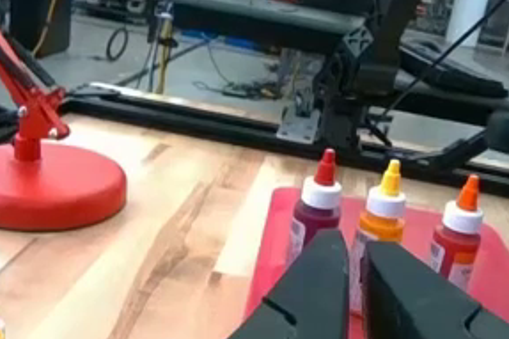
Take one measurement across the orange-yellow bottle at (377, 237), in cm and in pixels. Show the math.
Physical size ≈ 3.1 cm
Endpoints: (358, 232), (399, 243)
Size in pixels = √((399 − 358)² + (243 − 232)²) = 42 px
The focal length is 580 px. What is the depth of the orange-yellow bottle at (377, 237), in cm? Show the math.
Depth = focal length × physical size / size in pixels = 580 × 3.1 / 42 = 42.8 cm
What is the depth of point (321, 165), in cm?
42.1
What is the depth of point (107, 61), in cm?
386.2
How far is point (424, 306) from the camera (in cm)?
7.5
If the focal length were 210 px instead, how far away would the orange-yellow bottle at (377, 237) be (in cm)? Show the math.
Depth = focal length × physical size / size in pixels = 210 × 3.1 / 42 = 15.5 cm
